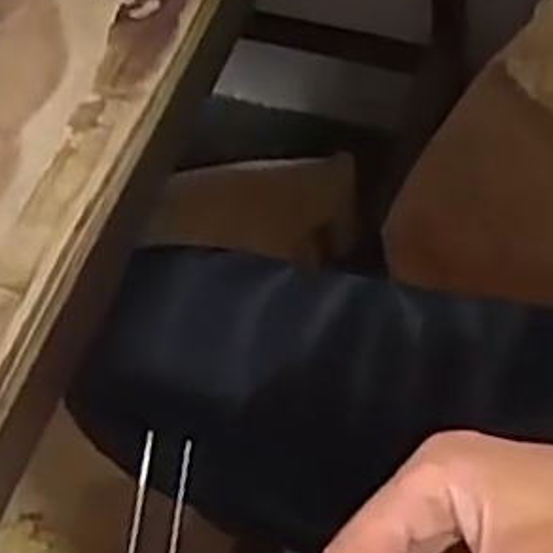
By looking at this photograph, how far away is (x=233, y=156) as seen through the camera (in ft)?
3.96

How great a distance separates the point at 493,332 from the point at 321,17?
2.232ft

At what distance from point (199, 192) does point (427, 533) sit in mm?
918

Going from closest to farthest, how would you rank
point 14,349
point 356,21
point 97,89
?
1. point 14,349
2. point 97,89
3. point 356,21

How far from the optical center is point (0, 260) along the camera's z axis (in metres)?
0.41

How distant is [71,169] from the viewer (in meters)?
0.42

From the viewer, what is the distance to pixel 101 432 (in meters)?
0.51

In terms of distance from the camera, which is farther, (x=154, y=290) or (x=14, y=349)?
(x=154, y=290)

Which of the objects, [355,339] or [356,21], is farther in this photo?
[356,21]

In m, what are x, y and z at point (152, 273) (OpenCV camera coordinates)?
(-0.055, -0.001, 0.480)

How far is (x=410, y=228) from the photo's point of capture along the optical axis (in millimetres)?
891

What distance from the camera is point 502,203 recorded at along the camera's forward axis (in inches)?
29.83

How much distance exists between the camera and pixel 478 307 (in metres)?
0.49

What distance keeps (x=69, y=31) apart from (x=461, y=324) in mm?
211

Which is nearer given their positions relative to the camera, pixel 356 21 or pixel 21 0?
pixel 21 0

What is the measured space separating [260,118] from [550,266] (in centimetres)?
60.8

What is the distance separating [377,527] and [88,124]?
0.673ft

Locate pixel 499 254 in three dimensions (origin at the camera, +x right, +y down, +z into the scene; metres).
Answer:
(0.161, -0.016, 0.783)

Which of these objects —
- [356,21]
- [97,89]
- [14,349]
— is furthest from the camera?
[356,21]

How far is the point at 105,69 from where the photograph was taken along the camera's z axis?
439 mm

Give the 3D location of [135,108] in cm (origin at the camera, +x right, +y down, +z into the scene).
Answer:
(-5.7, -6.8, 43.0)

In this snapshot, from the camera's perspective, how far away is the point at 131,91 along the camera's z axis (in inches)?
17.04

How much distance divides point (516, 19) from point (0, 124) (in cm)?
70.0
